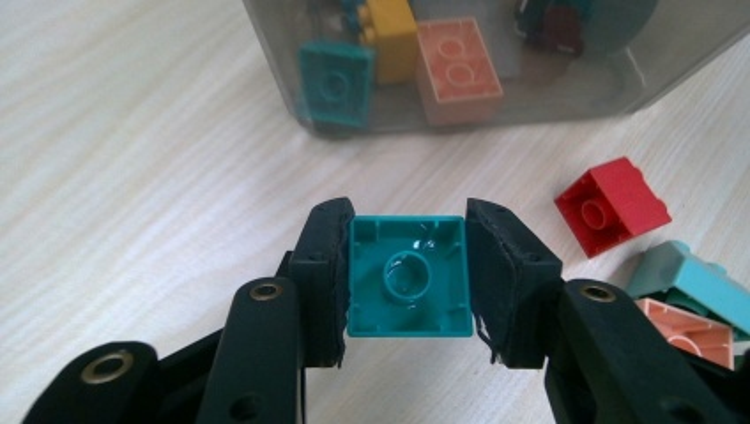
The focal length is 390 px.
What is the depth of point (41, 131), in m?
0.191
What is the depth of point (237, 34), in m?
0.221
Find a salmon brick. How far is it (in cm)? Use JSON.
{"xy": [687, 329], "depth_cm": 14.6}
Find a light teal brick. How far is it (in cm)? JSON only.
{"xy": [699, 281], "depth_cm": 14.1}
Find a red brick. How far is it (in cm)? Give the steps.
Location: (612, 205)
Edges: (592, 168), (627, 239)
Size in the image = √((627 - 592)² + (239 - 168)²) = 79 px
Physical size ≈ 3.1 cm
Distance = focal length · physical size / size in the image = 390 · 3.1 / 79 = 15.3 cm
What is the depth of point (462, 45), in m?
0.137
